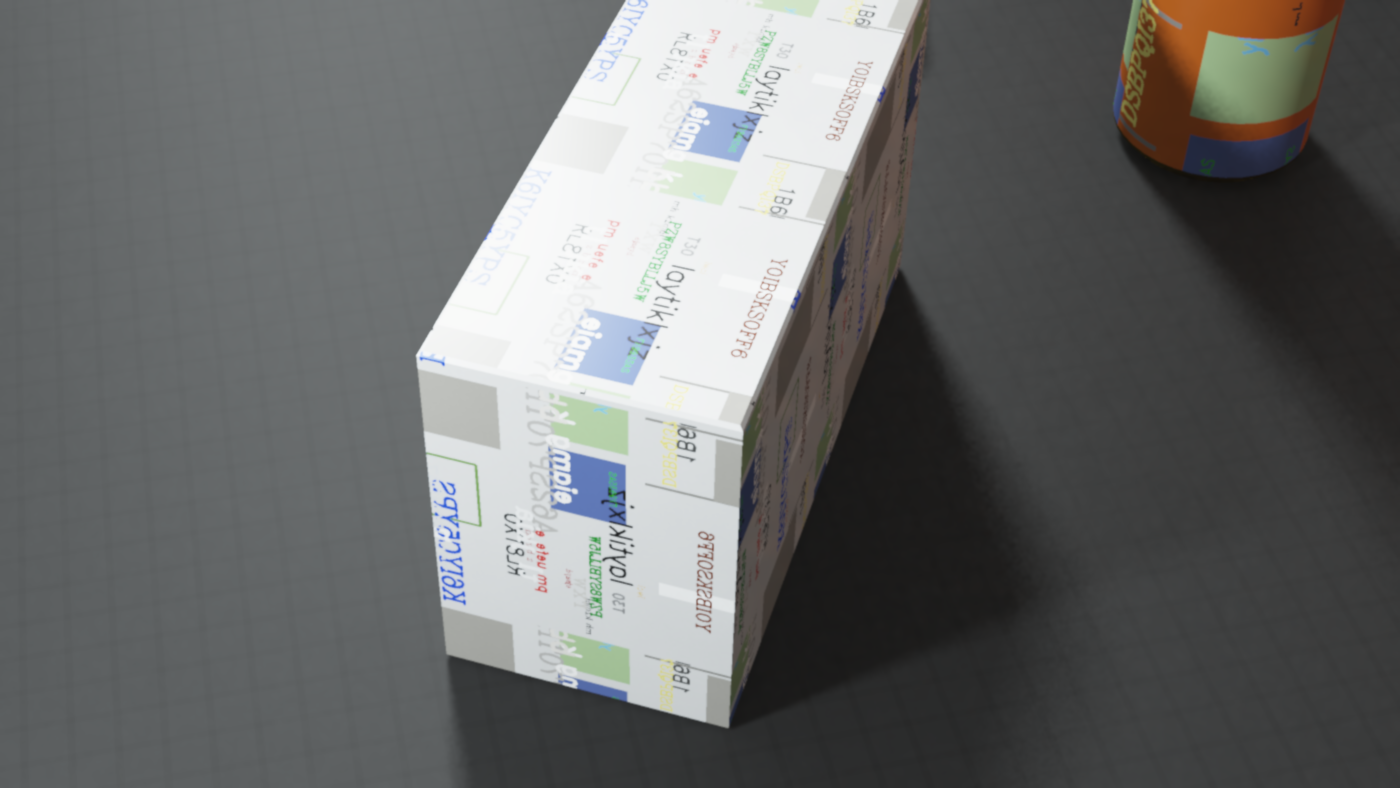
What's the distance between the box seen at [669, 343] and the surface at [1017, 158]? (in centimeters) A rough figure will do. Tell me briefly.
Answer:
Around 21 cm, point to point.
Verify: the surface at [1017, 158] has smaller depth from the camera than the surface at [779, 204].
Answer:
no
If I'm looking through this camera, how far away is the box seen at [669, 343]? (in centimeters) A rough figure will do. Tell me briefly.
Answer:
The camera is 40 cm from the box seen at [669, 343].
